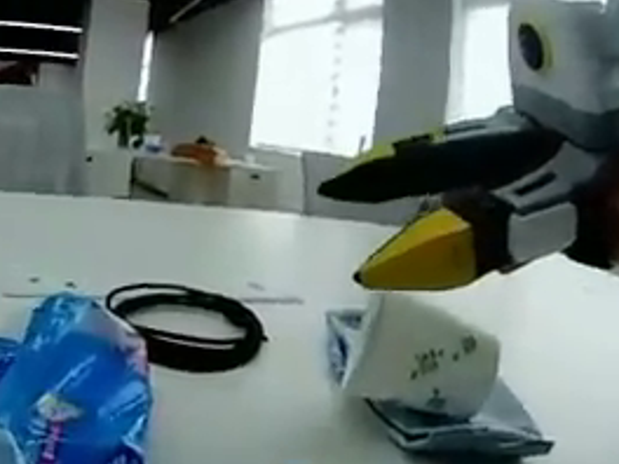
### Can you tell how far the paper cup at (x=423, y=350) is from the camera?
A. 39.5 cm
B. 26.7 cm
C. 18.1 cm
B

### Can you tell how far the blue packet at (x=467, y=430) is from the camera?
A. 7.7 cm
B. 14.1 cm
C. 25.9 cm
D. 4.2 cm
C

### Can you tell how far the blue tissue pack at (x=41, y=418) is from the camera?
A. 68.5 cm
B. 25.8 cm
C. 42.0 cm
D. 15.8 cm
D

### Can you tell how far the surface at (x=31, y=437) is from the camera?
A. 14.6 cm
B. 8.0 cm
A

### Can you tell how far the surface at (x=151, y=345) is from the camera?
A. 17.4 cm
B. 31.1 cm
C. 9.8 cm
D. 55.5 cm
B

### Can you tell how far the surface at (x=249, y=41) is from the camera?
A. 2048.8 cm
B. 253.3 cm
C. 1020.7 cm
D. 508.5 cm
D

